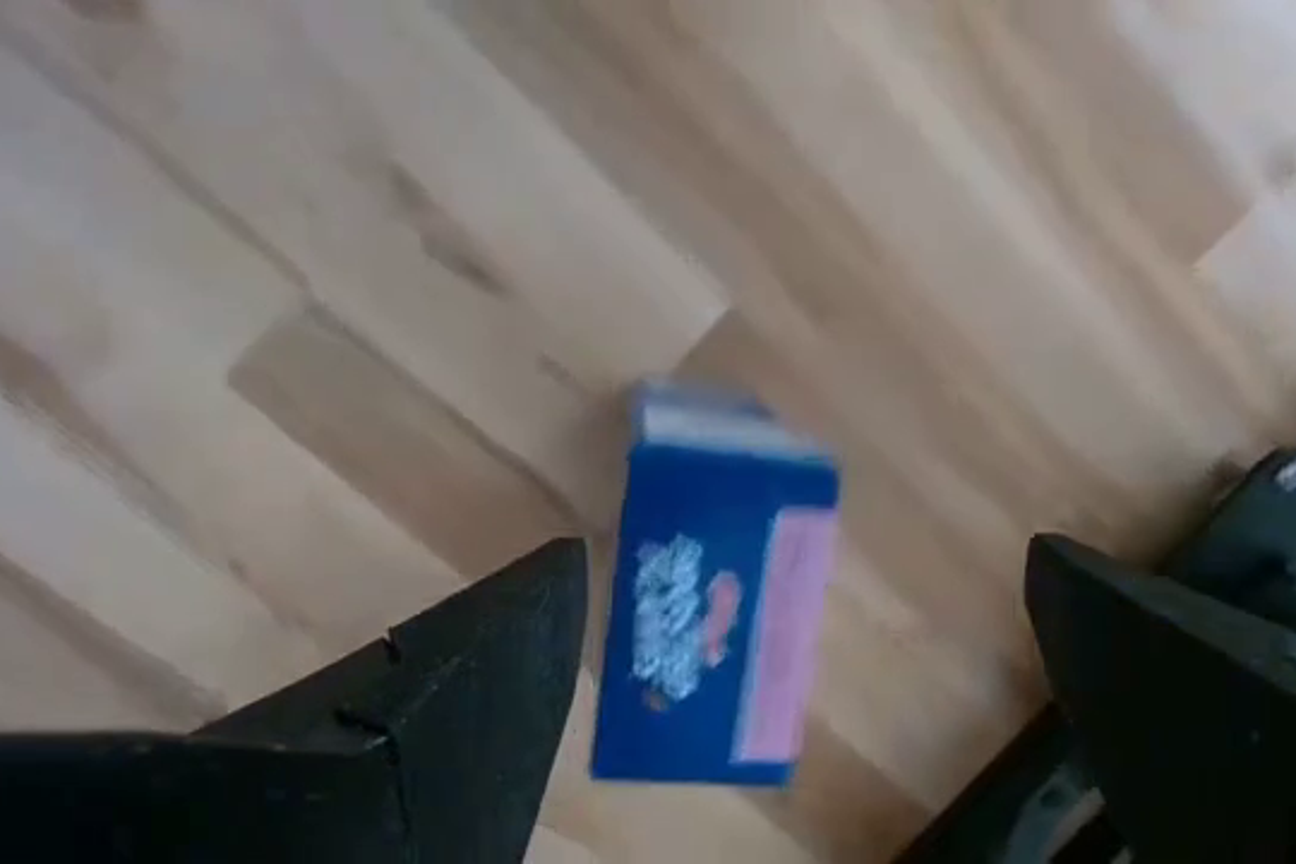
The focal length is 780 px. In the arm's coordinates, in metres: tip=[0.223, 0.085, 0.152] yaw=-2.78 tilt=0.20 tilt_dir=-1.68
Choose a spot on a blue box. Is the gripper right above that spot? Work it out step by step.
Blue box: at (716, 630)
Going straight down, the gripper lands at: (774, 485)
Gap right in the picture ≈ -0.011 m
Gap up in the picture ≈ -0.029 m
Picture right, in the arm's axes = (cos(yaw), sin(yaw)) = (cos(-2.78), sin(-2.78)) = (-0.935, -0.354)
Picture up, in the arm's axes = (-sin(yaw), cos(yaw)) = (0.354, -0.935)
Move = gap right × picture right + gap up × picture up = -0.011 × (-0.935, -0.354) + (-0.029) × (0.354, -0.935) = (0.000, 0.031) m
New position = tip + move = (0.223, 0.085) + (0.000, 0.031) = (0.223, 0.116) m
Length of the move = √(0.000² + 0.031²) = 0.031 m
Lined up (within 0.02 m)? 0.031 ≥ 0.02, so no
